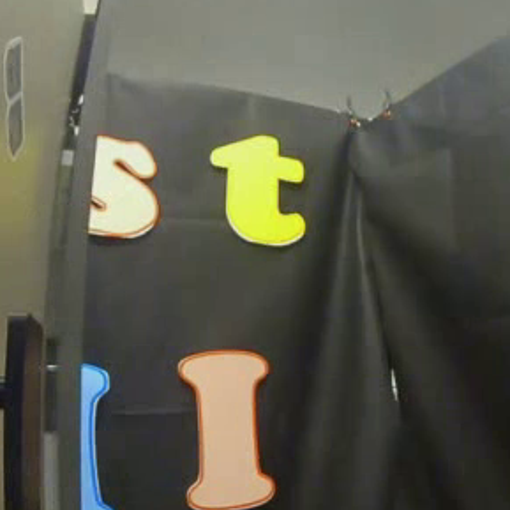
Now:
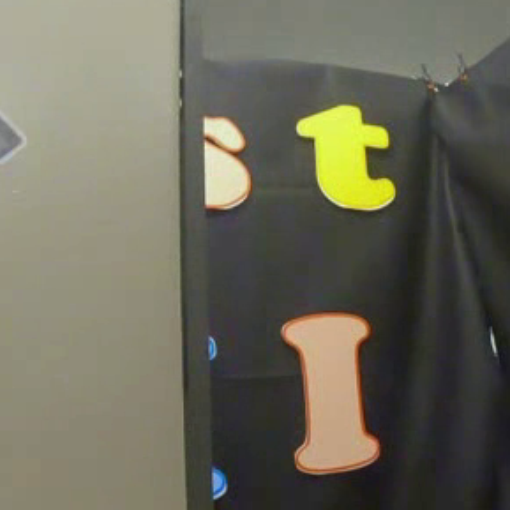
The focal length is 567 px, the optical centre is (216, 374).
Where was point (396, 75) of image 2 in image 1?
[319, 107]
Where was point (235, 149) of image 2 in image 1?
[146, 176]
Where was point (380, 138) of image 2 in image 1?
[295, 172]
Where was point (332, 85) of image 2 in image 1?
[253, 114]
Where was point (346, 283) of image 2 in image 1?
[247, 319]
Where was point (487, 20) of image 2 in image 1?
[421, 57]
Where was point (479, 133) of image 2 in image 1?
[395, 171]
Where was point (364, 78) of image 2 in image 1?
[286, 109]
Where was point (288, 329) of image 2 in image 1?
[185, 364]
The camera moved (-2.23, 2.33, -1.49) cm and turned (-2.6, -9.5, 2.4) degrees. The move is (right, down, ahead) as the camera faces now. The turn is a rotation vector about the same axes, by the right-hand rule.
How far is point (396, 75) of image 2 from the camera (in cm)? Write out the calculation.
Same point in image 1: (319, 107)
Lens distortion: too large to triangulate
Depth ~ 107.6 cm
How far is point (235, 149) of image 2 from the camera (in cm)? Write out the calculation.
Same point in image 1: (146, 176)
Lens distortion: too large to triangulate
Depth ~ 96.6 cm
